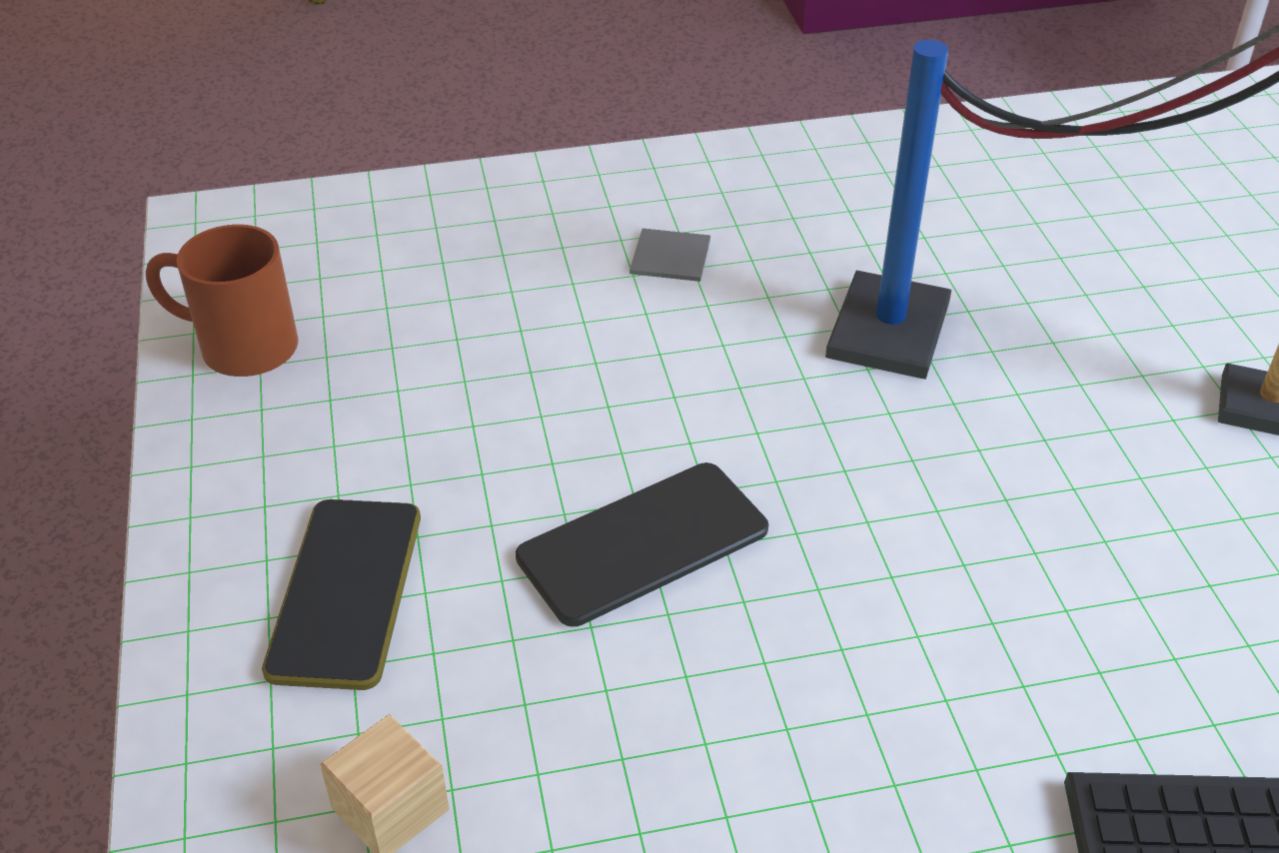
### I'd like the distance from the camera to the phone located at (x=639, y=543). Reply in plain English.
Looks like 92.0 cm.

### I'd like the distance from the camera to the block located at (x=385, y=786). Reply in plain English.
Looks like 74.9 cm.

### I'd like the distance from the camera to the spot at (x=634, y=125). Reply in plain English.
Looks like 242.1 cm.

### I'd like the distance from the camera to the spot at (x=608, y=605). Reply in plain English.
Looks like 88.5 cm.

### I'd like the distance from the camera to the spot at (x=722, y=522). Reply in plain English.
Looks like 93.3 cm.

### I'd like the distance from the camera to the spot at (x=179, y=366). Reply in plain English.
Looks like 105.7 cm.

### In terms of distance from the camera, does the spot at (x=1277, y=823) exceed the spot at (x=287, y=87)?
no

